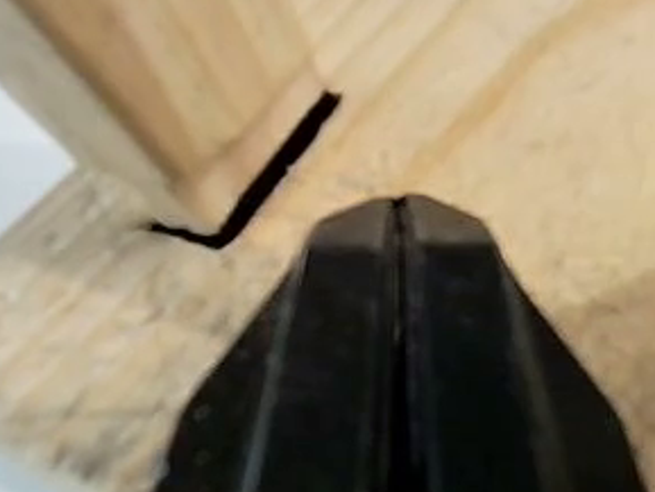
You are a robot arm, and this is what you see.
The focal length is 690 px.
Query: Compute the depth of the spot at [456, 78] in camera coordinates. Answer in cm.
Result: Approximately 12.3 centimetres
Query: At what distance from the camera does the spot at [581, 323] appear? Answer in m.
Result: Approximately 0.090 metres
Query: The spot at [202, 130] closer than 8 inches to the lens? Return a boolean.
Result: True
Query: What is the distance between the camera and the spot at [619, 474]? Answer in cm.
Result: Approximately 5.8 centimetres
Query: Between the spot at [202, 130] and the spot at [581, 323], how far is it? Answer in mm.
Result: Approximately 58 millimetres
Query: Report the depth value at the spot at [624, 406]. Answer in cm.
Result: Approximately 8.2 centimetres
